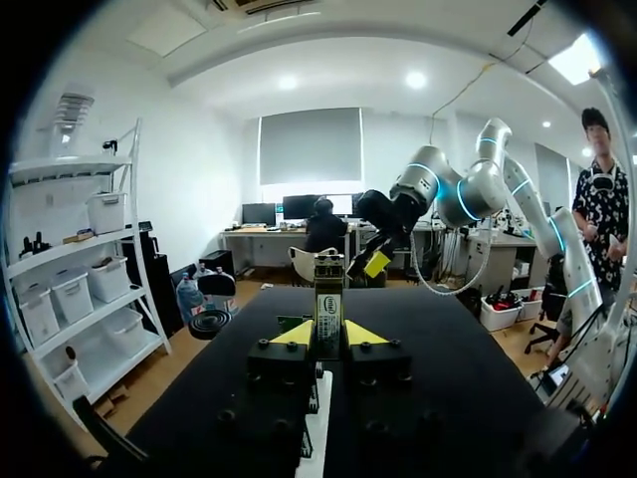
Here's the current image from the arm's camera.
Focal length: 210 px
Looking at the spot at pixel (404, 278) and the spot at pixel (216, 404), the camera sits closer to the spot at pixel (216, 404).
Looking at the spot at pixel (392, 115) and the spot at pixel (471, 93), the camera sits closer to the spot at pixel (471, 93).
The distance from the camera to the spot at pixel (419, 121) comes out to 2.64 metres.
The distance from the spot at pixel (351, 192) to the spot at pixel (419, 121) is 1.61 metres.
The spot at pixel (351, 192) is at a depth of 2.98 metres.
As the crow flies, the spot at pixel (275, 253) to the spot at pixel (404, 278) is 2.00 metres.
The distance from the camera to the spot at pixel (275, 253) comes out to 3.27 metres.
